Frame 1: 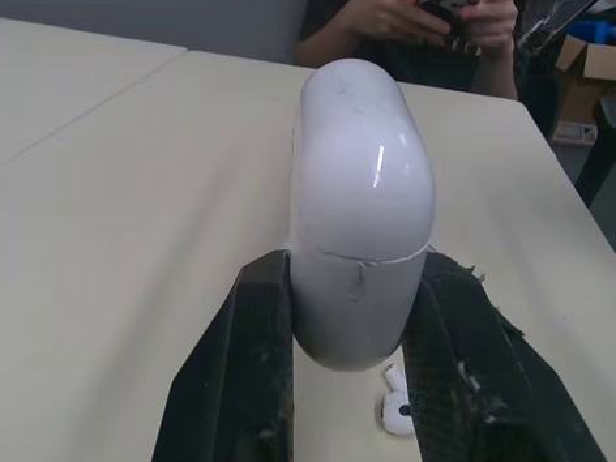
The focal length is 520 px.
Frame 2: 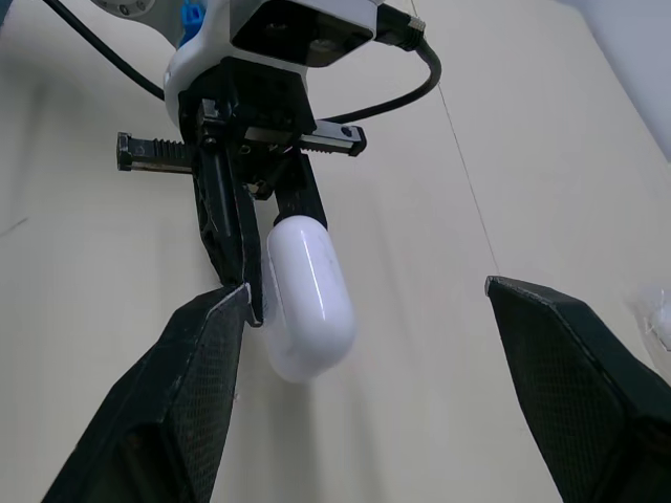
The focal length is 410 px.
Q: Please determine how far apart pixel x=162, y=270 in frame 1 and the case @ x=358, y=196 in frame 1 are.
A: 20.1 centimetres
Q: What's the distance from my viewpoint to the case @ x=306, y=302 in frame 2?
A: 11.9 centimetres
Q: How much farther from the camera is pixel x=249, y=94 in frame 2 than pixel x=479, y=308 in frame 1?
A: 8.4 centimetres
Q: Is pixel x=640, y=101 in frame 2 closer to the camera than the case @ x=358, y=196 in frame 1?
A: no
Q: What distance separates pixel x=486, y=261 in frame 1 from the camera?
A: 29.5 centimetres
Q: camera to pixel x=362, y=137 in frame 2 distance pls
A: 20.3 centimetres
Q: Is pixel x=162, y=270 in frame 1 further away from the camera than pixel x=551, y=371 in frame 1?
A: yes
